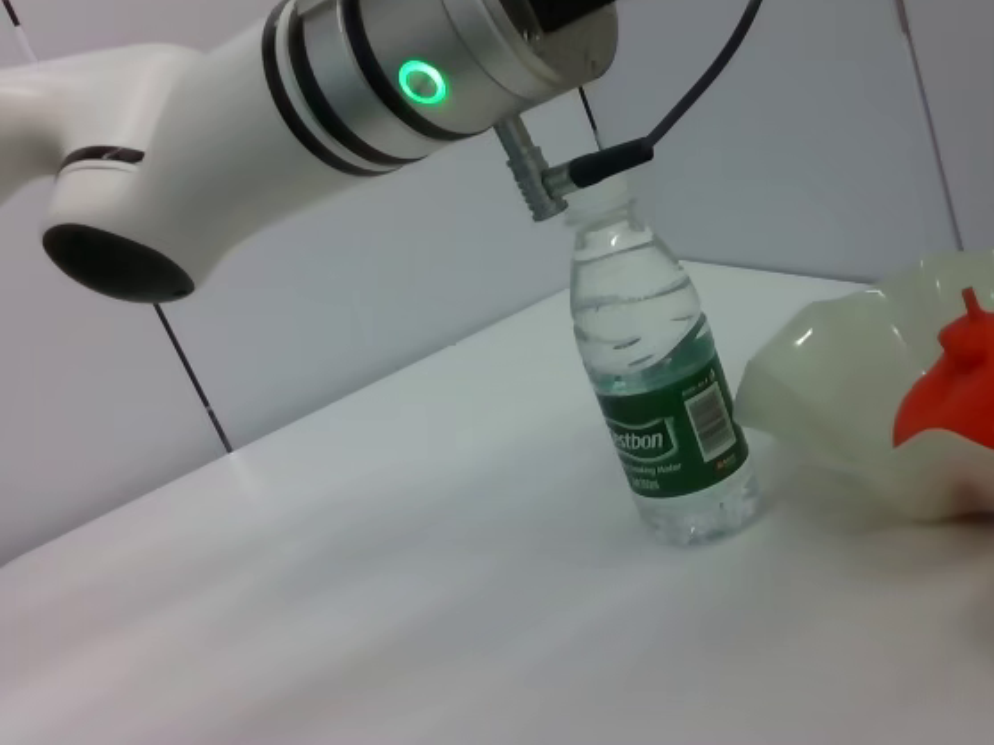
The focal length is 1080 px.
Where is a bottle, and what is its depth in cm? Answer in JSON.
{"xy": [643, 334], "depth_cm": 46.3}
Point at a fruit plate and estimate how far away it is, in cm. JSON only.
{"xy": [825, 387], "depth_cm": 54.1}
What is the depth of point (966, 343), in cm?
44.2
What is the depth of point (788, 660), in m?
0.40
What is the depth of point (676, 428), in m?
0.47
